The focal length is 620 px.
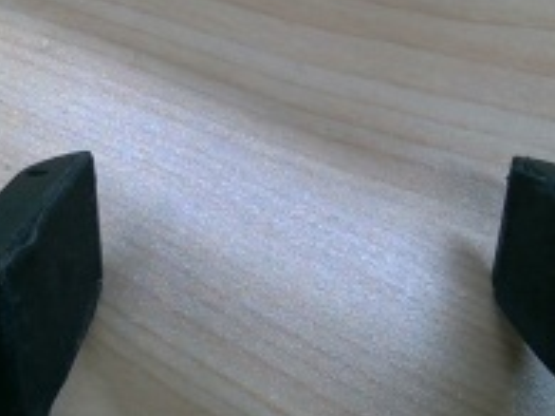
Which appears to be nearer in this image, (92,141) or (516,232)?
(516,232)

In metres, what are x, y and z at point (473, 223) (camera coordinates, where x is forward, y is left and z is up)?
(0.114, -0.035, -0.003)

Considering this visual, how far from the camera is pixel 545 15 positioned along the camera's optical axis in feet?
0.445

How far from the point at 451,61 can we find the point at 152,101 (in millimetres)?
62

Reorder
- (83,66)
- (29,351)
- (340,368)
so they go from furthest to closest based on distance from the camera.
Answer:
1. (83,66)
2. (340,368)
3. (29,351)

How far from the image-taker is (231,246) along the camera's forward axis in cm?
10.9

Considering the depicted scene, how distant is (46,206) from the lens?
0.078 m

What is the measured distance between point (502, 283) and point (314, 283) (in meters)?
0.031

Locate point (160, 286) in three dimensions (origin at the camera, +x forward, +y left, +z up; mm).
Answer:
(106, 20, -13)

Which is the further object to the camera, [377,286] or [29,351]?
[377,286]

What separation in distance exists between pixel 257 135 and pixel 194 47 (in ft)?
0.083

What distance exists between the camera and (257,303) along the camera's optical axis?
4.14 inches

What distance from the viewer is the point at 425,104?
12.4 centimetres

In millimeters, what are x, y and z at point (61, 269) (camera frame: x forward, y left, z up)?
(80, 28, -8)

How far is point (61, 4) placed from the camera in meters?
0.131

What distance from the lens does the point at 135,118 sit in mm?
120

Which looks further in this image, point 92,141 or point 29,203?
point 92,141

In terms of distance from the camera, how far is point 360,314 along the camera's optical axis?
0.105 m

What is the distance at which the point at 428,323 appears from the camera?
0.346ft

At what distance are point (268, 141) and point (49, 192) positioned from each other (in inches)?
1.93

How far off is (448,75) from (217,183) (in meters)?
0.053

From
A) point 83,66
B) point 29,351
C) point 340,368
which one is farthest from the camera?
point 83,66
